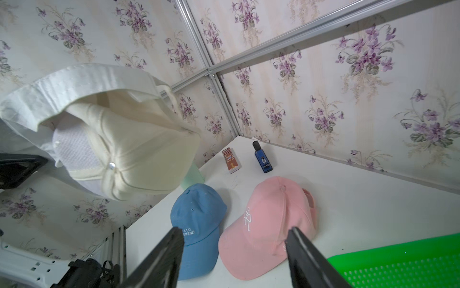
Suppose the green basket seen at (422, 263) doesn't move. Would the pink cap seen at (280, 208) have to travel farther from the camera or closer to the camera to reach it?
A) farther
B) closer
B
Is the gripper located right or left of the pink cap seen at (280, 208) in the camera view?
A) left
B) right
A
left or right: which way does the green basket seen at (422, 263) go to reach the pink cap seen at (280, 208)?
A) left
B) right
A
